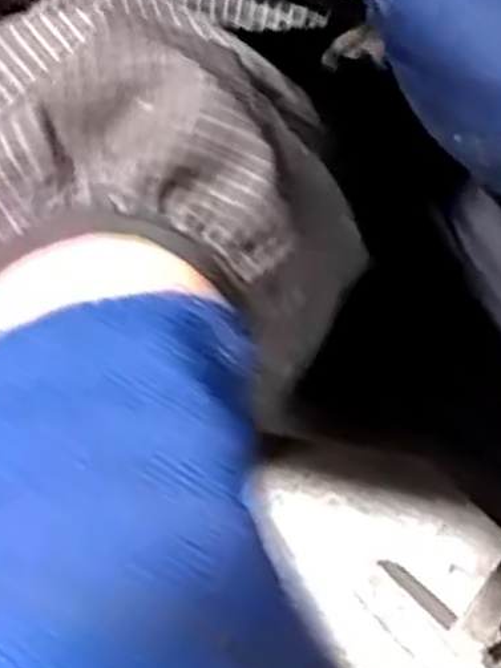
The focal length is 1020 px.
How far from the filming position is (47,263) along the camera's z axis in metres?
0.204

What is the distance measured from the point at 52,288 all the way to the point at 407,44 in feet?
0.344

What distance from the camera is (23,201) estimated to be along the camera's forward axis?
208mm

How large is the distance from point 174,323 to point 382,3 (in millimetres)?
109

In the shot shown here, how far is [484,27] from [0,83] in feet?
0.369

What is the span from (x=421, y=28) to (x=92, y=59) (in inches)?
3.16

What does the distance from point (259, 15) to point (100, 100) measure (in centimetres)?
7.9

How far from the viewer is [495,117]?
24.1 centimetres

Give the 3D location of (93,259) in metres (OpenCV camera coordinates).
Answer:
(-0.032, -0.015, 0.204)

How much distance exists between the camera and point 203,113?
209mm

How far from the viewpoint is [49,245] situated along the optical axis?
20.4 cm

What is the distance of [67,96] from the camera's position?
0.205 metres

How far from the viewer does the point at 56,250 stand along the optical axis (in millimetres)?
204

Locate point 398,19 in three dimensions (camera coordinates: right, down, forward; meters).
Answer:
(0.035, -0.075, 0.236)

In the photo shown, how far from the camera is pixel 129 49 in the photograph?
8.18 inches

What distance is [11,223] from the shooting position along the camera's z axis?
0.209 metres

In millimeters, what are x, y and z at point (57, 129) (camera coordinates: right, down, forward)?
(-40, -42, 206)

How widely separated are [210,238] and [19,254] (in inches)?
1.57
